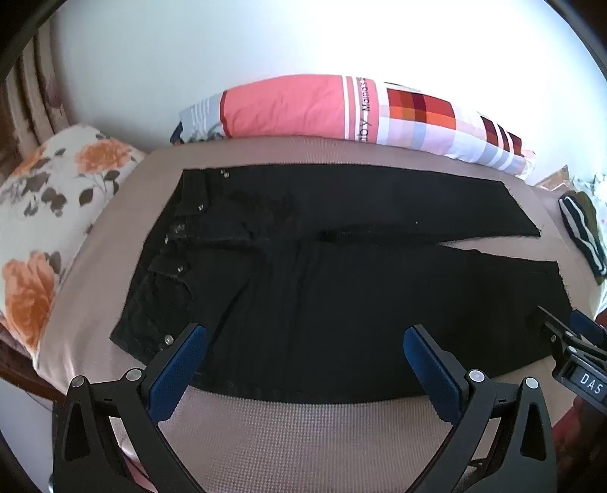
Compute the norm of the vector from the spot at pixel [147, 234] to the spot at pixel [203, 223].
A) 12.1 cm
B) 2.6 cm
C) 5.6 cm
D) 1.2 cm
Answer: A)
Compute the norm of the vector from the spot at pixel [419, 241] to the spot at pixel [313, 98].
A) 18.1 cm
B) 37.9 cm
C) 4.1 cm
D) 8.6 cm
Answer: B)
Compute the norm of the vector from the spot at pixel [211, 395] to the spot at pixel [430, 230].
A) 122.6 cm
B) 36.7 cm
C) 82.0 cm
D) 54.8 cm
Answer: B)
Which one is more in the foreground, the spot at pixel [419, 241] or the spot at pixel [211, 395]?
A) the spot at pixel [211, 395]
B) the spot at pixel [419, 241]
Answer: A)
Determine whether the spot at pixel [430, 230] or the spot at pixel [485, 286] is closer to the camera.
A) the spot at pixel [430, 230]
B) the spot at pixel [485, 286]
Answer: B)
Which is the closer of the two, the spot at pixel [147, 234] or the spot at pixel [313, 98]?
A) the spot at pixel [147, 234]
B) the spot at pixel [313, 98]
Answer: A)
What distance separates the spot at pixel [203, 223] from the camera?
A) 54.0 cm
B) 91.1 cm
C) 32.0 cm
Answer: C)
